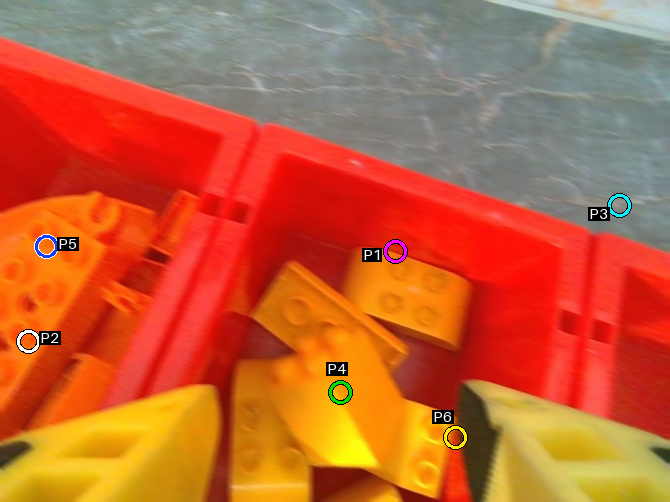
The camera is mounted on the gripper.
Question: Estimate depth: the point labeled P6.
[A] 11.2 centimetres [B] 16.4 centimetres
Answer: [B]

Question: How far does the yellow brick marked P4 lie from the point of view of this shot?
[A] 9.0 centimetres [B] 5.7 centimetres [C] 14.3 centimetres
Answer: [C]

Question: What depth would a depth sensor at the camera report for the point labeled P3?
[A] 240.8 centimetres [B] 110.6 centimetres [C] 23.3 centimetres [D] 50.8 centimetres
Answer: [C]

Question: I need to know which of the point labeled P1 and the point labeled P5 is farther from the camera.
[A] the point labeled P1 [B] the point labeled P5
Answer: [A]

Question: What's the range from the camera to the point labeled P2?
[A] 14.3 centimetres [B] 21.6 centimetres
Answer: [A]

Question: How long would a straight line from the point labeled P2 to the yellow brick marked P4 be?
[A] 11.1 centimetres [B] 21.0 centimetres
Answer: [A]

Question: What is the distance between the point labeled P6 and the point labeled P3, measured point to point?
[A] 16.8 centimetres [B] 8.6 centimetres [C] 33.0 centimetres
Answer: [A]

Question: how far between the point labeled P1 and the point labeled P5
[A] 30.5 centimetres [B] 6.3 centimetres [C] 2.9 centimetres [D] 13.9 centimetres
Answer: [D]

